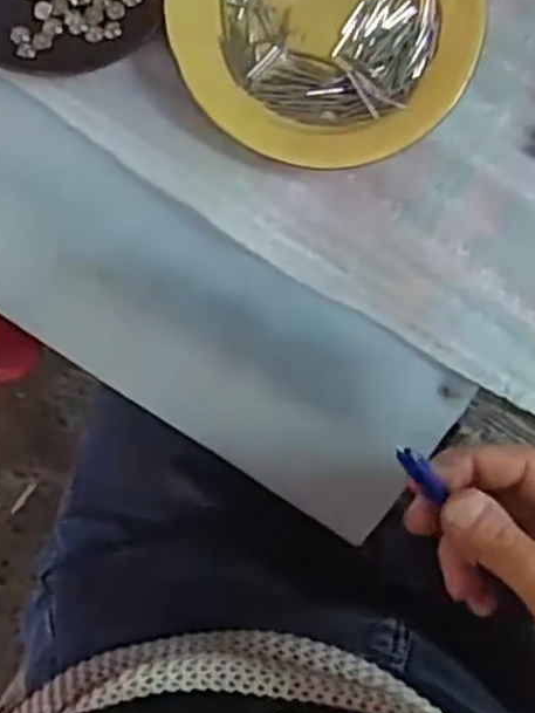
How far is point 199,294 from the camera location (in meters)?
0.37

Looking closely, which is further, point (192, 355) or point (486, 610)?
point (192, 355)

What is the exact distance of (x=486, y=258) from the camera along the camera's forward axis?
0.38 metres

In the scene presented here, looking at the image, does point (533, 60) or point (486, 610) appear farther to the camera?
point (533, 60)

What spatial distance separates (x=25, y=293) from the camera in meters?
0.37

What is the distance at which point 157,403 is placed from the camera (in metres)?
0.38

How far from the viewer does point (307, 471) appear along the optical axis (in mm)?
382

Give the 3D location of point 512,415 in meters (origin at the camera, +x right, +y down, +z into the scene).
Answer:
(0.113, 0.027, 0.386)

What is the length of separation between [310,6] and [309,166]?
73 mm

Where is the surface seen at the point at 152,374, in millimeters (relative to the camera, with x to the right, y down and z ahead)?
(-52, 8, 380)

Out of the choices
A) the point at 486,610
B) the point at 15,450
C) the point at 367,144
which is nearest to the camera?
the point at 486,610

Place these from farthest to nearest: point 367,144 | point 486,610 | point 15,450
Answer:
point 15,450, point 367,144, point 486,610

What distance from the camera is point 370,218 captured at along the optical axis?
0.38 metres

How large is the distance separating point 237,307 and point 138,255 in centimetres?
5.0

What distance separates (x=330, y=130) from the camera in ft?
1.20

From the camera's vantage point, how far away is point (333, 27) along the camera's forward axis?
36.9cm

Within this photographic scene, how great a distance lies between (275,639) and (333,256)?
205mm

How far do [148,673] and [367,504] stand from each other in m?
0.14

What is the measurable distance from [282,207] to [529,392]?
0.14 m

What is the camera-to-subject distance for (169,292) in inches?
14.77

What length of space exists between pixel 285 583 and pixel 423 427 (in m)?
0.17

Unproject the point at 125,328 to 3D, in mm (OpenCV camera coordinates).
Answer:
(-64, -13, 377)
